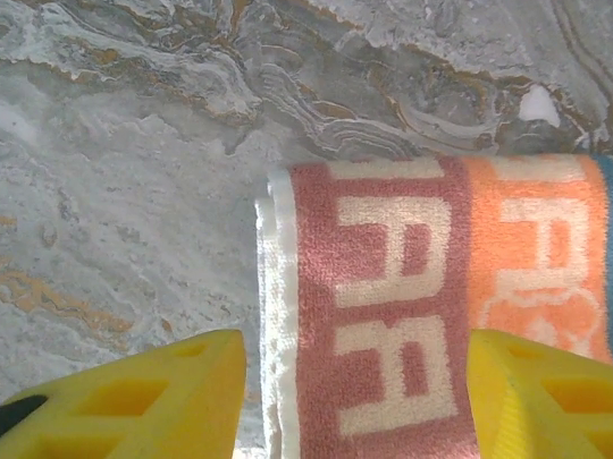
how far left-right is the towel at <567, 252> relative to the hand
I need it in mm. right 82
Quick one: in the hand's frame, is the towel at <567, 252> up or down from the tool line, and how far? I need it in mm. down 24
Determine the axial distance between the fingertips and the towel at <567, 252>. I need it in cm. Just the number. 7.6
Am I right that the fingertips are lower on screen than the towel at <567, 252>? yes
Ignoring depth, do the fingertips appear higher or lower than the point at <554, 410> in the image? higher
